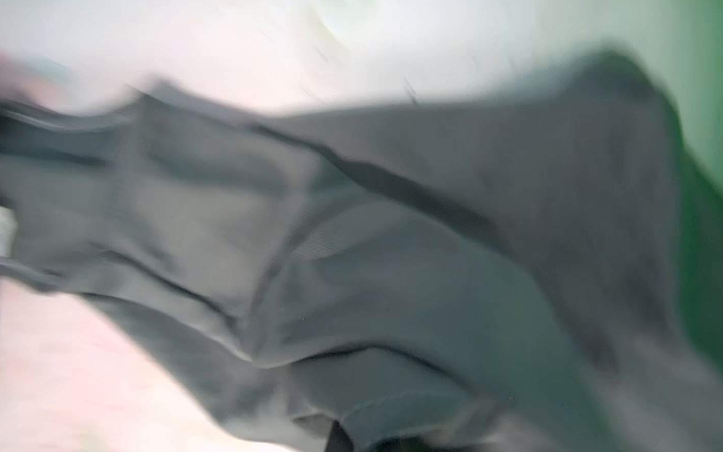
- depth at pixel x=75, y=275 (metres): 0.18
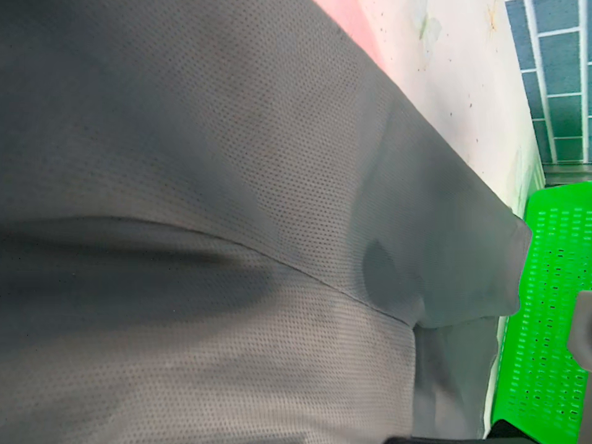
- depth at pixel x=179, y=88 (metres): 0.10
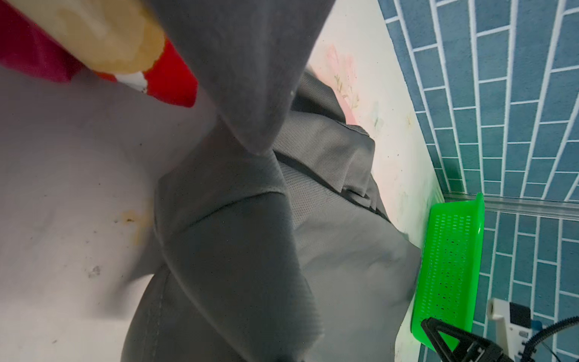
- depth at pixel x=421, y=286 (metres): 0.61
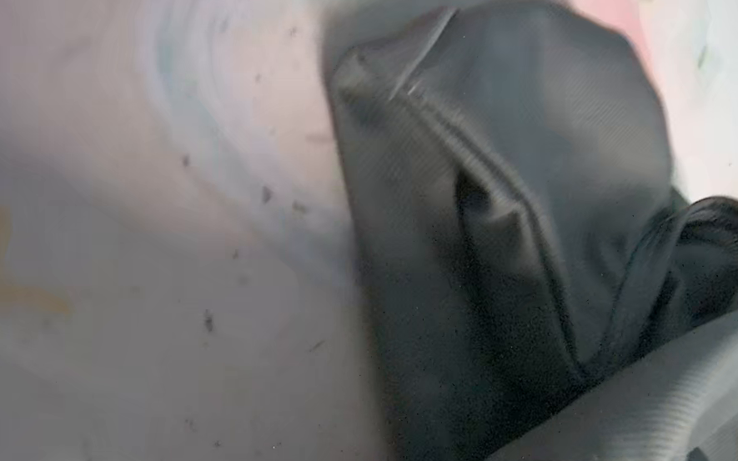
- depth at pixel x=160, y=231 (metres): 0.11
